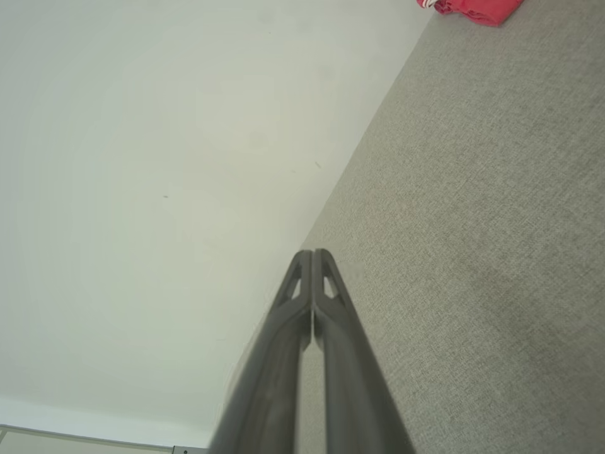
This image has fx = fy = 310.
Do you think the point at (408, 343) or the point at (478, 292) is closer to the camera?
Options: the point at (408, 343) | the point at (478, 292)
Answer: the point at (478, 292)
Depth estimate for the point at (584, 28), please.
Options: 28 inches | 58 inches | 7 inches | 14 inches
Answer: 7 inches
Range to the point at (426, 148)?
Options: 24 inches | 11 inches | 16 inches | 36 inches
Answer: 11 inches
depth from camera for the point at (425, 210)
Options: 10 inches | 6 inches
Answer: 10 inches
